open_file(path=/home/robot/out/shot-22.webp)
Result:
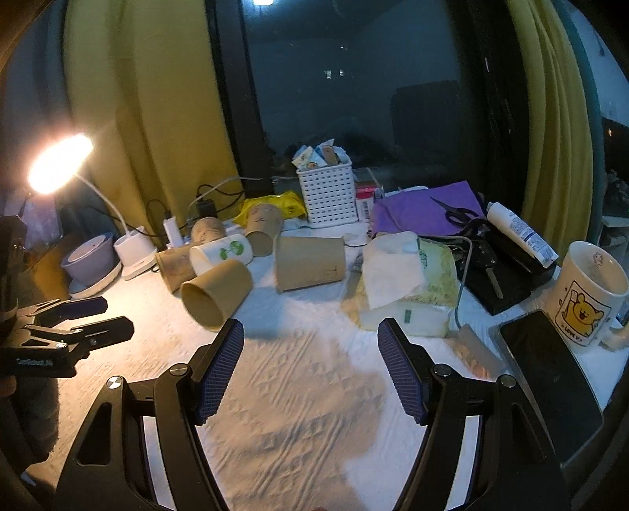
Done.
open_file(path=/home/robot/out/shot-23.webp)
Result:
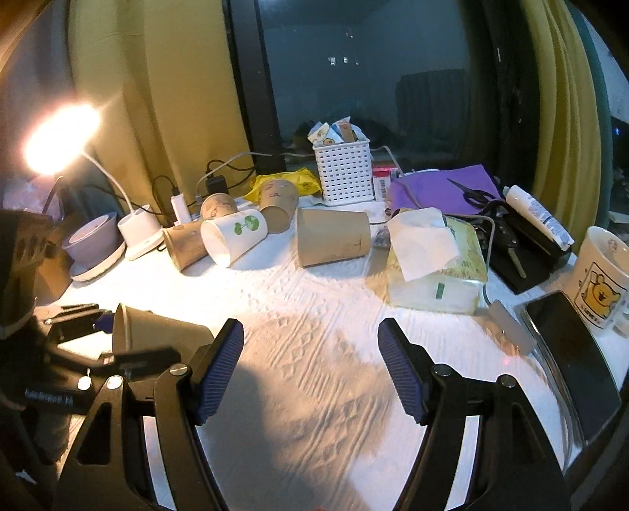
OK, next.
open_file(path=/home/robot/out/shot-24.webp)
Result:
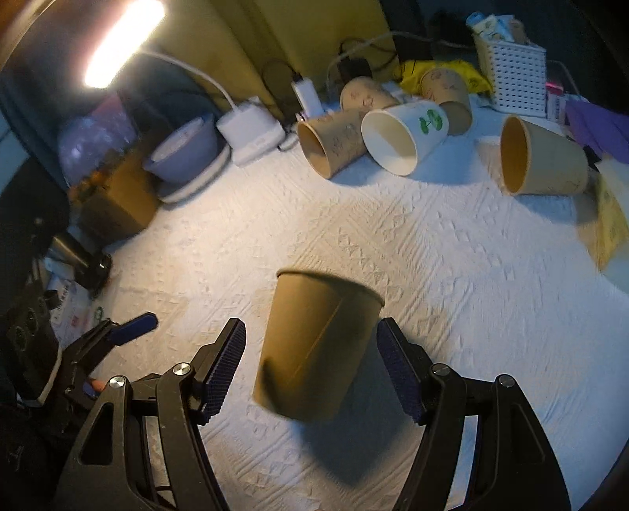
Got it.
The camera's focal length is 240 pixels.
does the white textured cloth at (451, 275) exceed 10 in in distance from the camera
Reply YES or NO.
NO.

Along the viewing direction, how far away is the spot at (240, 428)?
About 6.0 in.

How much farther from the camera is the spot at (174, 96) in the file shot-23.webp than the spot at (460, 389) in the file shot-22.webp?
10.9 in.

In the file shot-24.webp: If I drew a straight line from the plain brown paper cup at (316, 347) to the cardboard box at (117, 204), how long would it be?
About 17.4 in.

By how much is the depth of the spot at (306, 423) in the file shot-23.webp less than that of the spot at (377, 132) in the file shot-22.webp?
16.8 in.

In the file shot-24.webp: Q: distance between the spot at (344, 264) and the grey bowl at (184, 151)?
About 12.9 in.

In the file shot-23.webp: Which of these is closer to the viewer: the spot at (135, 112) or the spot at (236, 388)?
The spot at (236, 388).

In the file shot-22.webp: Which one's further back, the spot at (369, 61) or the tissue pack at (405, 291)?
The spot at (369, 61).

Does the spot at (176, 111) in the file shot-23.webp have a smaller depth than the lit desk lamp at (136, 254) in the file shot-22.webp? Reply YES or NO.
YES.

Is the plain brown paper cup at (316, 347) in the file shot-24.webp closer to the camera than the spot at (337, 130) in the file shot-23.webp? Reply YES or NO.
YES.

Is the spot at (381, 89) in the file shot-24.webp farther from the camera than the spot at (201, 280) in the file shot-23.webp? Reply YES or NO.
NO.

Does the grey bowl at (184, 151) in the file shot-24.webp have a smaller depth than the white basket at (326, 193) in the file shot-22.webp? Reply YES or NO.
YES.

